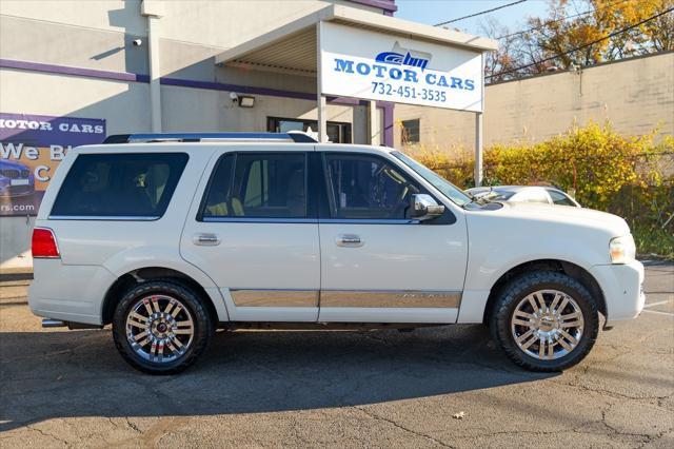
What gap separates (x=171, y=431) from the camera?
13.1 ft

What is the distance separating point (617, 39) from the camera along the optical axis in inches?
1331

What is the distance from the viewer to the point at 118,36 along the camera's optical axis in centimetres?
1130

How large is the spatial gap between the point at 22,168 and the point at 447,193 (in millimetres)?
8402

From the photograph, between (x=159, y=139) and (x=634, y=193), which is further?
(x=634, y=193)

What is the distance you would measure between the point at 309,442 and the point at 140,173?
2785 mm

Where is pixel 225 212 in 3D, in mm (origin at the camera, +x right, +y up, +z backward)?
(-944, 103, -5062)

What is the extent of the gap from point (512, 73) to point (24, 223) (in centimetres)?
3632

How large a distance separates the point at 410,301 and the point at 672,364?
2.40 m

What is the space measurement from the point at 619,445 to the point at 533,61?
132 ft

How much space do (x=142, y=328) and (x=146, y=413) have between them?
3.10 feet

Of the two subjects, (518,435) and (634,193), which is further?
(634,193)

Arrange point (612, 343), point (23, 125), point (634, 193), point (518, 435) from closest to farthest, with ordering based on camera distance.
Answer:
1. point (518, 435)
2. point (612, 343)
3. point (23, 125)
4. point (634, 193)

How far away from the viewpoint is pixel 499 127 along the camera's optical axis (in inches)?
1126

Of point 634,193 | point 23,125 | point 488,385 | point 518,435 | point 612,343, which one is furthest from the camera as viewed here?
point 634,193

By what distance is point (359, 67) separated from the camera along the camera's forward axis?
1043cm

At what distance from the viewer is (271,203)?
5066 millimetres

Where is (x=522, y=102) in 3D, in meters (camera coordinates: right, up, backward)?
(8.59, 5.62, -27.55)

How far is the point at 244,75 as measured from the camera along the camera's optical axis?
12.9m

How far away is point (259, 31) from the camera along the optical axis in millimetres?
13172

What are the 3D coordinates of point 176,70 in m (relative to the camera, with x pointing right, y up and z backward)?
(-3.23, 3.10, -11.98)

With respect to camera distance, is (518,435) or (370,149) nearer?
(518,435)

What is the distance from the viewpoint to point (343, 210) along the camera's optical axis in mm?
5012
